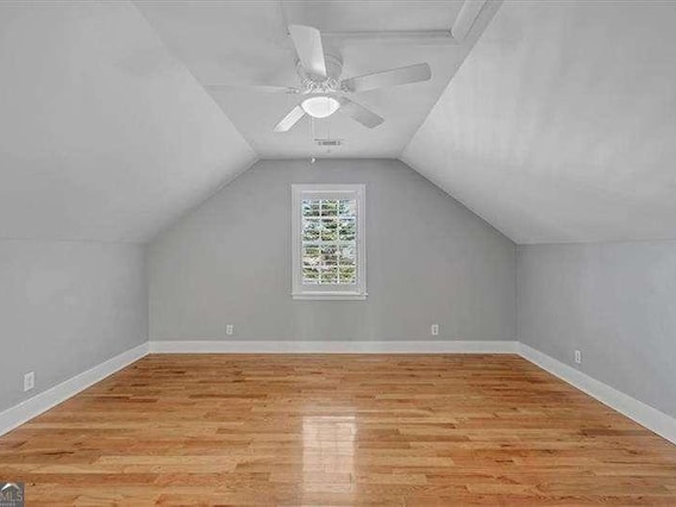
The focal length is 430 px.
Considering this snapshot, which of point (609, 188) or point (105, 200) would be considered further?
point (105, 200)

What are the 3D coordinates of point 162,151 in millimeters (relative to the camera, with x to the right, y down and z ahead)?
(-1432, -830, 3486)

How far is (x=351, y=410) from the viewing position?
11.6 feet

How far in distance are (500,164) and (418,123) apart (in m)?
0.83

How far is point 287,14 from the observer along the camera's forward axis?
2187 millimetres

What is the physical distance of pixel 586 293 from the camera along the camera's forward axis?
4.04 metres

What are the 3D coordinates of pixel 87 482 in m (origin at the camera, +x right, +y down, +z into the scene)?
(-1.43, 1.31, 2.43)

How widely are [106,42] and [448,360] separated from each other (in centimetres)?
448

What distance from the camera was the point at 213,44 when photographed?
2473 millimetres

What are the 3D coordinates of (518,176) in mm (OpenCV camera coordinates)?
(1478, -629, 3554)

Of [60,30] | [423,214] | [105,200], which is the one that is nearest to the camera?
[60,30]

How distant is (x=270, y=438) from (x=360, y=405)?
0.91 m

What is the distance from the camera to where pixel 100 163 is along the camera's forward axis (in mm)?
2998

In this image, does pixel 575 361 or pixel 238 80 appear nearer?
pixel 238 80

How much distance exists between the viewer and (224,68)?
9.08ft

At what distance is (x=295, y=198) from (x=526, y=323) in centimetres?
320

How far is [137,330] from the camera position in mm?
5140

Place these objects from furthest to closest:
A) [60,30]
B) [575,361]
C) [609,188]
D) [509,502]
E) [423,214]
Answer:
[423,214] > [575,361] > [609,188] > [509,502] > [60,30]

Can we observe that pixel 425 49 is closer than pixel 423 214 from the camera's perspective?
Yes

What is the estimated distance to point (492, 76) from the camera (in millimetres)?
2623

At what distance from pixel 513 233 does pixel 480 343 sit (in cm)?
142

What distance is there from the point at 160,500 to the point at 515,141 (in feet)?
10.4

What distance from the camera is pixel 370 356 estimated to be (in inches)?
207
